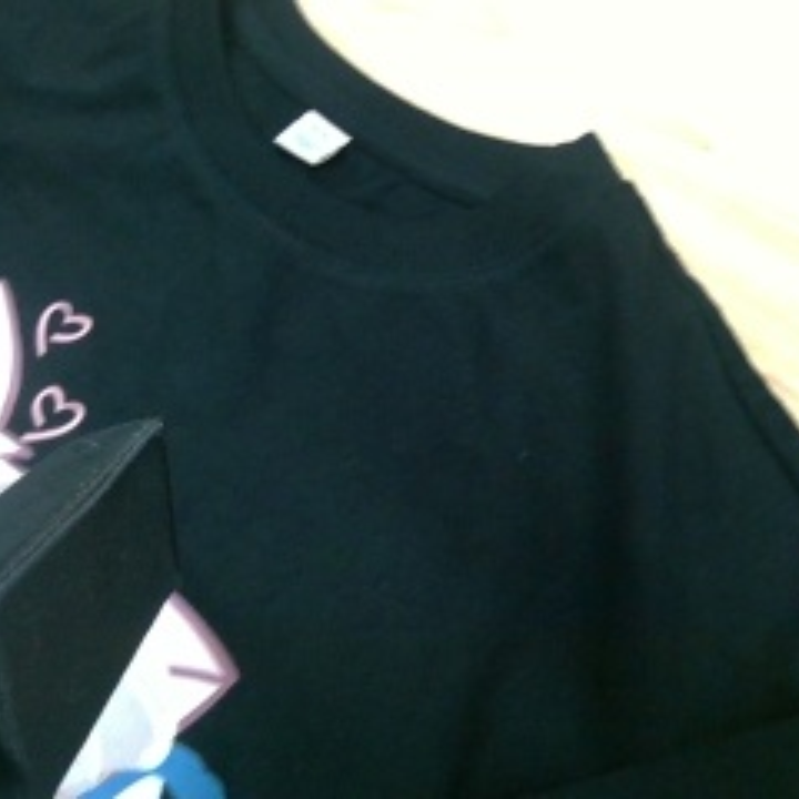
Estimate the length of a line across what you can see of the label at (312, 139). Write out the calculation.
Actual size ≈ 1.6 cm
Edge pixels: (293, 159), (331, 121)
Size in the image = √((331 - 293)² + (159 - 121)²) = 54 px
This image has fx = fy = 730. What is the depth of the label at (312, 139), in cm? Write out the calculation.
Depth = focal length × actual size / size in the image = 730 × 1.6 / 54 = 21.6 cm
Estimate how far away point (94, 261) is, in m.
0.191
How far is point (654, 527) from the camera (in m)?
0.161
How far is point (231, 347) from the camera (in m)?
0.180
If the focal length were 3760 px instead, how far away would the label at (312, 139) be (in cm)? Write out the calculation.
Depth = focal length × actual size / size in the image = 3760 × 1.6 / 54 = 111.4 cm
